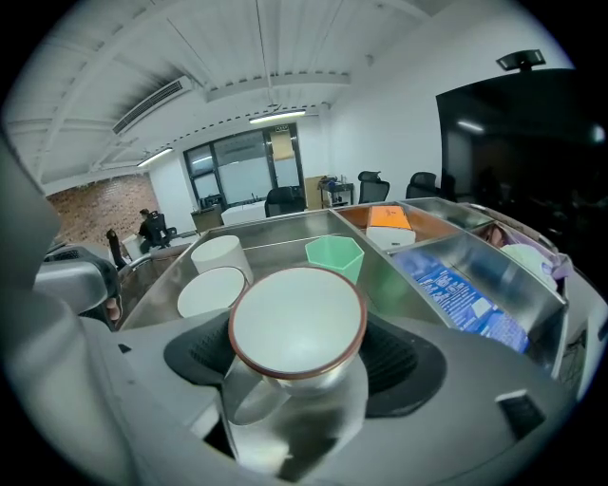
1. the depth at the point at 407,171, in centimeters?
approx. 133.8 cm
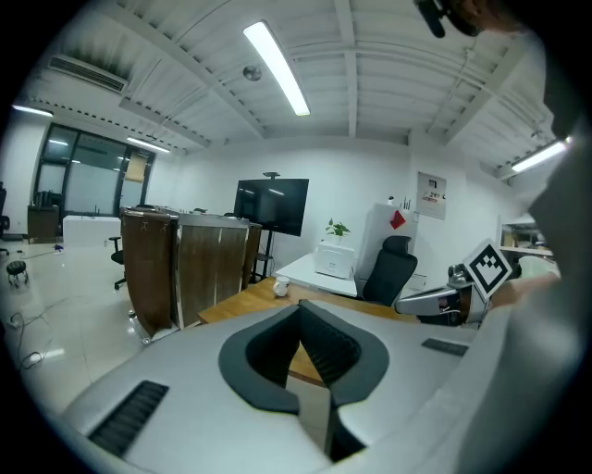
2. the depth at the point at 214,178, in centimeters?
approx. 285.5 cm
